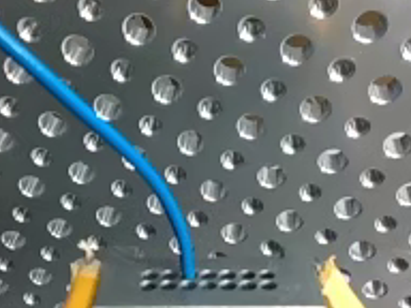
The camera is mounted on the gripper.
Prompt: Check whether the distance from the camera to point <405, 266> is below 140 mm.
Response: Nope

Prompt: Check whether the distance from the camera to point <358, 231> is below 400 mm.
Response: Yep

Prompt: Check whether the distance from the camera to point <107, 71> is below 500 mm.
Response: Yep

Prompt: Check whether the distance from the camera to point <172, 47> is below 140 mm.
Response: Nope

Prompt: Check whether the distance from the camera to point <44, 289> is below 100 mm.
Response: Nope

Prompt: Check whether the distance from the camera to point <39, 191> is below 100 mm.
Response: Nope

